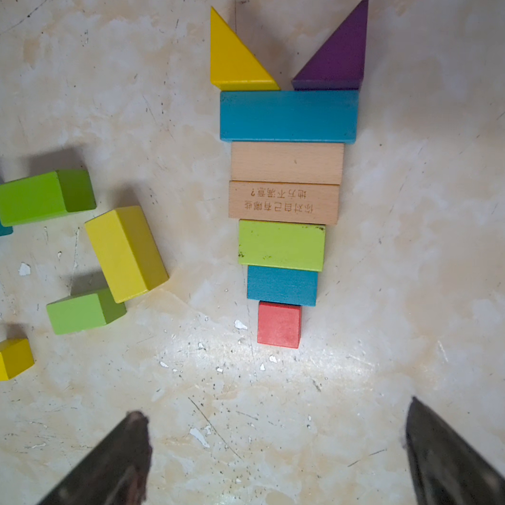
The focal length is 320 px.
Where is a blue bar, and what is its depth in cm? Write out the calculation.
Position in the image: (274, 285)
Opposite edges: (247, 282), (316, 289)
Size in the image = sqrt((316 - 247)**2 + (289 - 282)**2) = 69 px
Actual size ~ 5.0 cm
Depth = focal length * actual size / size in the image = 320 * 5.0 / 69 = 23.2 cm
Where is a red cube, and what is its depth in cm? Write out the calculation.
Position in the image: (277, 317)
Opposite edges: (258, 322), (300, 327)
Size in the image = sqrt((300 - 258)**2 + (327 - 322)**2) = 42 px
Actual size ~ 3.1 cm
Depth = focal length * actual size / size in the image = 320 * 3.1 / 42 = 23.6 cm
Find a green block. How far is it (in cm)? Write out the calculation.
Position in the image: (284, 245)
Opposite edges: (239, 242), (324, 249)
Size in the image = sqrt((324 - 239)**2 + (249 - 242)**2) = 85 px
Actual size ~ 6.0 cm
Depth = focal length * actual size / size in the image = 320 * 6.0 / 85 = 22.6 cm
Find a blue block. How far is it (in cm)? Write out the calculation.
Position in the image: (319, 114)
Opposite edges: (220, 116), (357, 116)
Size in the image = 357 - 220 = 137 px
Actual size ~ 8.9 cm
Depth = focal length * actual size / size in the image = 320 * 8.9 / 137 = 20.8 cm
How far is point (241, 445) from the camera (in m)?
0.270
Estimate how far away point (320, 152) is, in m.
0.206
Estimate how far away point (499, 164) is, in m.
0.201
